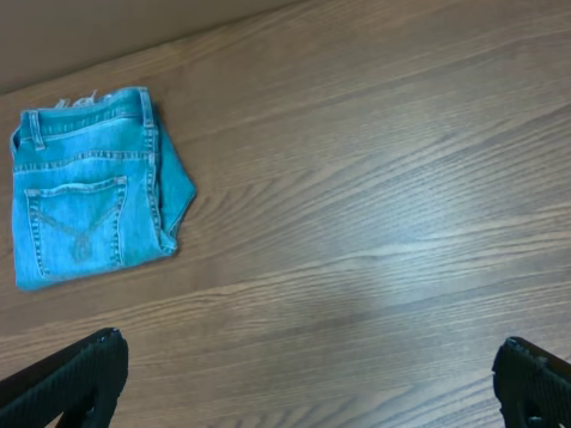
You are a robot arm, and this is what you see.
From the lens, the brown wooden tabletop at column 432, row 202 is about 48.3 cm away.
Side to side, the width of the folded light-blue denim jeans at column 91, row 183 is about 22.5 cm.
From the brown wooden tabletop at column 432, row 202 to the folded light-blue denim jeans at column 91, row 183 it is 43.3 cm.
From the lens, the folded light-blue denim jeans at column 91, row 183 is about 49.6 cm away.
